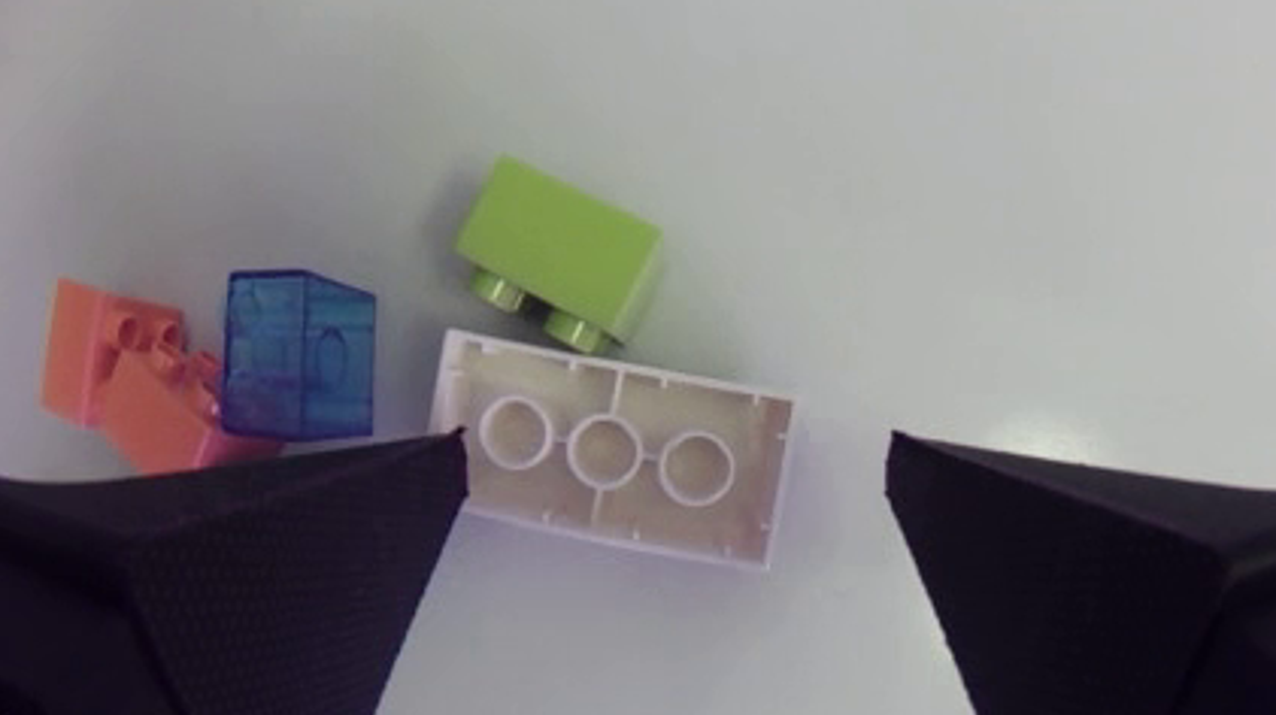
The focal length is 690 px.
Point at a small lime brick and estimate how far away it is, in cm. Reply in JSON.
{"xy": [562, 252], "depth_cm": 11.0}
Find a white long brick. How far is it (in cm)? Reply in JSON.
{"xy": [622, 446], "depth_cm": 11.7}
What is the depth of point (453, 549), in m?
0.132
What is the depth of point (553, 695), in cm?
12.6
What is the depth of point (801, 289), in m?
0.141
